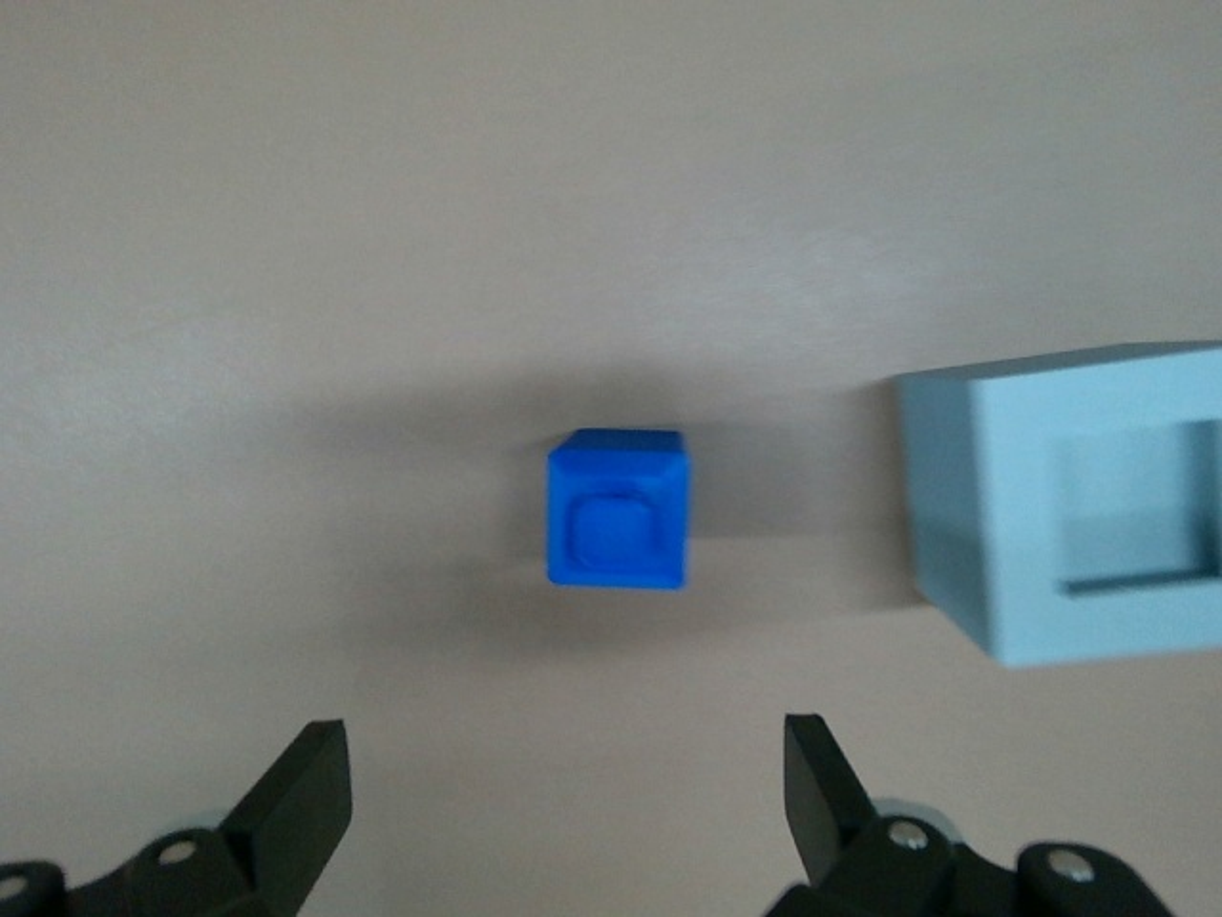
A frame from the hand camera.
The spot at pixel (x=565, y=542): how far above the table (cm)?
Its height is 6.8cm.
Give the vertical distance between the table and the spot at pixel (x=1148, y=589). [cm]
Its height is 7.6cm.
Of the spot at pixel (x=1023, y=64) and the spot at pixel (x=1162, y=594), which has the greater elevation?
It's the spot at pixel (x=1162, y=594).
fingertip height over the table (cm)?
I'd estimate 15.4cm.
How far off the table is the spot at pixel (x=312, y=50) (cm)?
It's 0.0cm up.
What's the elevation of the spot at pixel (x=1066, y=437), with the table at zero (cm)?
Its height is 7.7cm.
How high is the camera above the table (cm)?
It's 30.0cm up.
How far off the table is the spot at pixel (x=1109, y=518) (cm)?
Its height is 6.6cm.
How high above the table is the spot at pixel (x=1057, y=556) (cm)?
It's 7.7cm up.
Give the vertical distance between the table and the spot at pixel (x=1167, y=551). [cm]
It's 6.6cm up.
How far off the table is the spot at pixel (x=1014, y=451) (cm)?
It's 7.7cm up.
